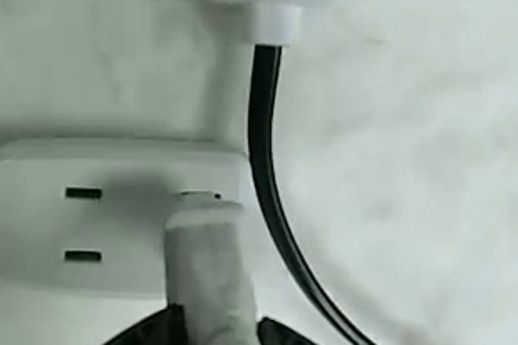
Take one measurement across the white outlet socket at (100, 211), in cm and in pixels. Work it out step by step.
Real span ≈ 3.1 cm
Edge pixels: (96, 294), (104, 140)
Span in the image = √((104 − 96)² + (294 − 140)²) = 154 px
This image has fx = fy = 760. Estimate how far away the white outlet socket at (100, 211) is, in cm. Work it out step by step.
Distance from the camera = focal length × real span / span in the image = 760 × 3.1 / 154 = 15.3 cm
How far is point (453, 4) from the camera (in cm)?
14.8
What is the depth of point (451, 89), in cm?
15.2
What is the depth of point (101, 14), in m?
0.148
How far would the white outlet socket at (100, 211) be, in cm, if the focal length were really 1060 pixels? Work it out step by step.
Distance from the camera = focal length × real span / span in the image = 1060 × 3.1 / 154 = 21.3 cm
